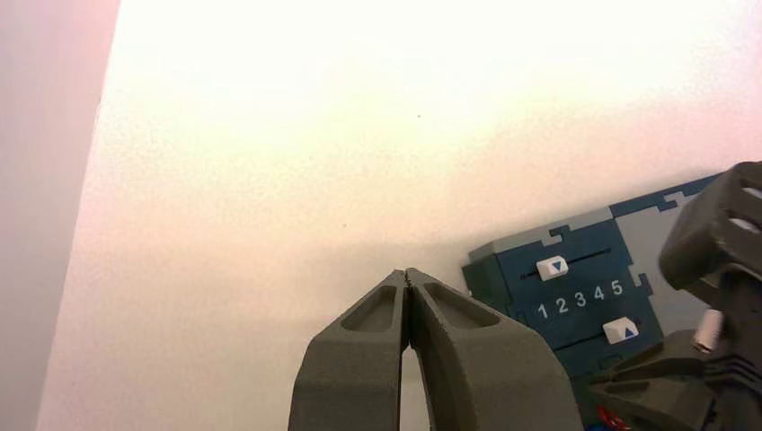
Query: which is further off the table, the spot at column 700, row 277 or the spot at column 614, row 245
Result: The spot at column 700, row 277.
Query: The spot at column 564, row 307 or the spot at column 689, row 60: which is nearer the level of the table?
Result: The spot at column 689, row 60.
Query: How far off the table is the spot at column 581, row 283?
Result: 3.4 in.
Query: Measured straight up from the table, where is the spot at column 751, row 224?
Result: 10.4 in.
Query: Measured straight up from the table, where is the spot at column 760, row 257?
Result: 10.7 in.
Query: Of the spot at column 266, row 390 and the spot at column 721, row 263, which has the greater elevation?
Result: The spot at column 721, row 263.
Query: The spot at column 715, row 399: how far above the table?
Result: 7.7 in.
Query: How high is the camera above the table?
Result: 14.8 in.
